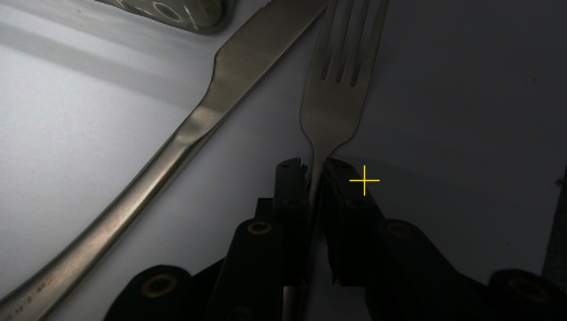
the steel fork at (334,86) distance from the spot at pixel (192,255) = 84 millimeters
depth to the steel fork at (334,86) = 110 millimeters
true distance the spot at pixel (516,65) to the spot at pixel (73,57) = 175 millimeters
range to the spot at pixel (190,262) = 110 millimeters
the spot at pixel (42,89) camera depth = 117 millimeters
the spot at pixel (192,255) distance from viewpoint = 110 millimeters
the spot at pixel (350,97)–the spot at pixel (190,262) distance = 87 millimeters
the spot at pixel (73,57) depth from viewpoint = 117 millimeters
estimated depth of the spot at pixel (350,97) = 110 millimeters
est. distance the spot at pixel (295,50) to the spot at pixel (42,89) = 104 millimeters
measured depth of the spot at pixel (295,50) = 114 millimeters
